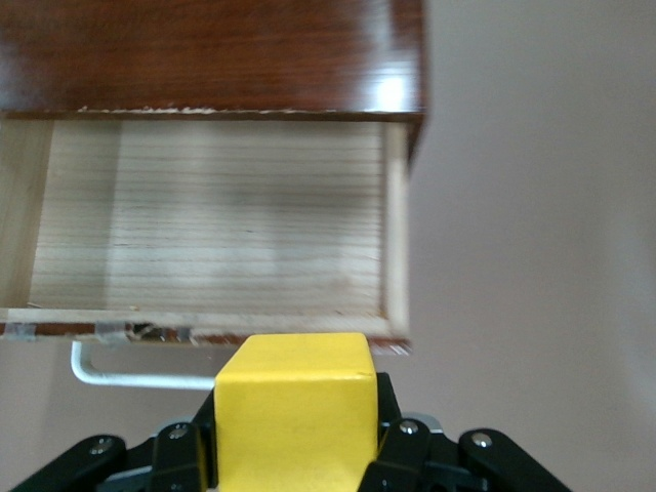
Q: What is the depth value of the point at x=193, y=97? Answer in cm.
A: About 25.3 cm.
Q: Please tell me the depth of the point at x=121, y=414 as seen from the camera. Answer in cm.
A: The point at x=121, y=414 sits about 41.0 cm away.
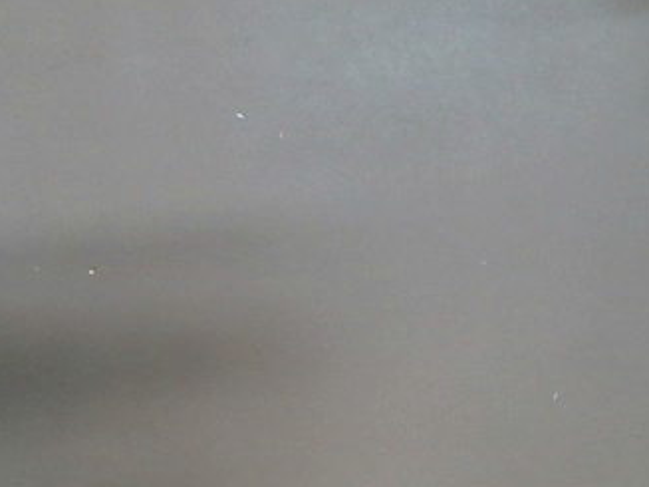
Q: What is the depth value of the point at x=419, y=366? Answer in cm.
A: About 62.8 cm.
Q: Please tell me the depth of the point at x=185, y=255 as seen from the camera. Answer in cm.
A: The point at x=185, y=255 sits about 61.0 cm away.
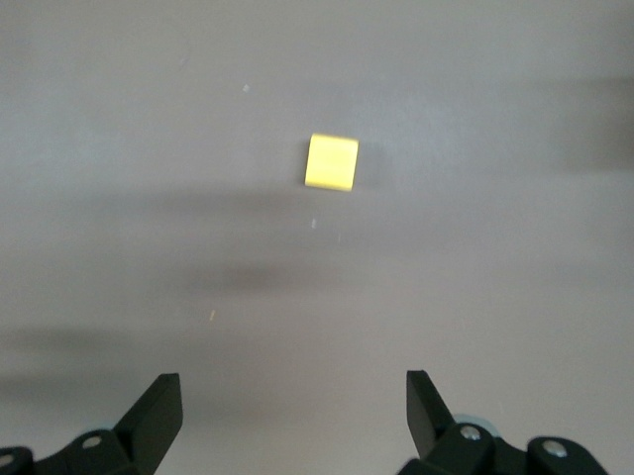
Q: What is the depth value of the point at x=265, y=291? Answer in cm.
A: About 47.4 cm.
Q: Please tell me the depth of the point at x=515, y=398 as seen from the camera. Answer in cm.
A: The point at x=515, y=398 sits about 48.8 cm away.
